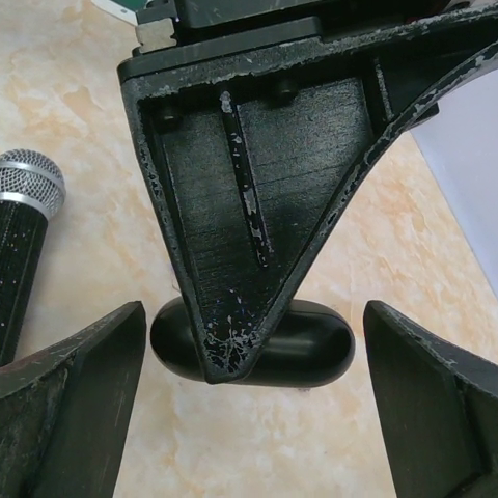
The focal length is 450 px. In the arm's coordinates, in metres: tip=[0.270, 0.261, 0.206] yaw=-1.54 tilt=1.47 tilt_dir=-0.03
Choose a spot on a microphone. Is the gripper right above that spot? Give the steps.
Microphone: at (23, 184)
Where the gripper would land: (109, 426)
Offset right in the picture ~ -0.091 m
Offset up in the picture ~ 0.129 m
Picture right, in the arm's axes = (cos(yaw), sin(yaw)) = (cos(-1.54), sin(-1.54)) = (0.031, -1.000)
Picture up, in the arm's axes = (-sin(yaw), cos(yaw)) = (1.000, 0.031)
Move = offset right * picture right + offset up * picture up = -0.091 * (0.031, -1.000) + 0.129 * (1.000, 0.031) = (0.126, 0.095) m
Goal = tip + move = (0.270, 0.261) + (0.126, 0.095) = (0.396, 0.356) m
Distance to move = sqrt(0.126**2 + 0.095**2) = 0.158 m
Lined up (within 0.02 m)? 0.158 >= 0.02, so no
